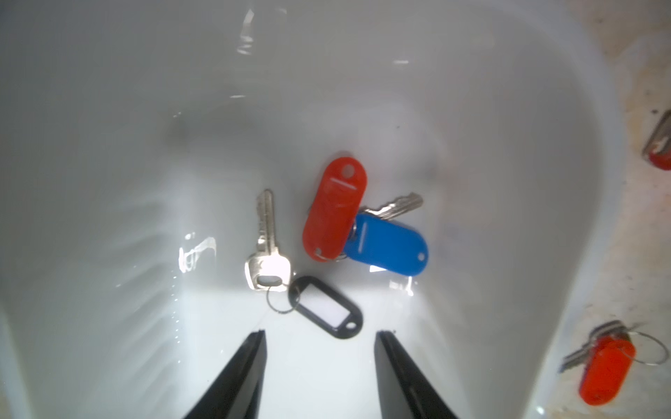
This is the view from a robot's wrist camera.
### Is a leftward move in the image the correct choice for getting from the blue-tagged key near (385,245) to the silver key near (266,264)?
Yes.

### To close the gap between the silver key near (266,264) and the blue-tagged key near (385,245) by moving only the silver key near (266,264), which way should the arm slide it in the image, right or left?
Right.

